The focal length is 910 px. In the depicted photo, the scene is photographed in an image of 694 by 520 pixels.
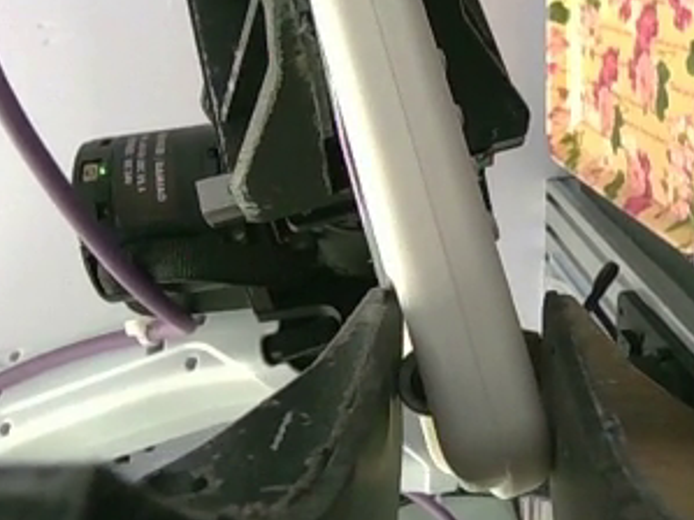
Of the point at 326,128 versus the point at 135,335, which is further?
the point at 135,335

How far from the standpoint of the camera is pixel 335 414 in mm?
95

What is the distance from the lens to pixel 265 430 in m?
0.092

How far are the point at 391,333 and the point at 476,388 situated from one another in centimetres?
1.4

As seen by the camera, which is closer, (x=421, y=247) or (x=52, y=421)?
(x=421, y=247)

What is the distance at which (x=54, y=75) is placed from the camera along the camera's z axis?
742 mm

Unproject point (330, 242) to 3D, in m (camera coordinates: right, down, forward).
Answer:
(-0.005, -0.006, 0.304)

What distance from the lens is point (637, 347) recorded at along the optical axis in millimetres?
578

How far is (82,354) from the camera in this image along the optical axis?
0.412 metres

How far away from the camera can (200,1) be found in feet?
0.751

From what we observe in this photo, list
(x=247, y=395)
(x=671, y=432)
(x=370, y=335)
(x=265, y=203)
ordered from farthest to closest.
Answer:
(x=247, y=395)
(x=265, y=203)
(x=370, y=335)
(x=671, y=432)

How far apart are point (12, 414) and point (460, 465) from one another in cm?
33.3

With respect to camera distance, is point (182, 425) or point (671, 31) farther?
point (671, 31)

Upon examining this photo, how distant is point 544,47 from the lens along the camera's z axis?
74.8cm

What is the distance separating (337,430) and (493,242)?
0.047 metres

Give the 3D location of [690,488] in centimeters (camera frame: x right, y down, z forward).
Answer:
(2.7, 1.8, 6.9)

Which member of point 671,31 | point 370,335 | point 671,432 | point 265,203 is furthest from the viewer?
point 671,31

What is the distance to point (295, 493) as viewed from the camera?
0.074m

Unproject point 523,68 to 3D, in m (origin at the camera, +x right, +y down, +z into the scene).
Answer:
(0.149, -0.162, 0.752)

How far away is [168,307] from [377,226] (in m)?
0.196

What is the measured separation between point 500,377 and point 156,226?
193 mm

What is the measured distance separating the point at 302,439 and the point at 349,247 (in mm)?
217

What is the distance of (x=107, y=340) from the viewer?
16.10 inches
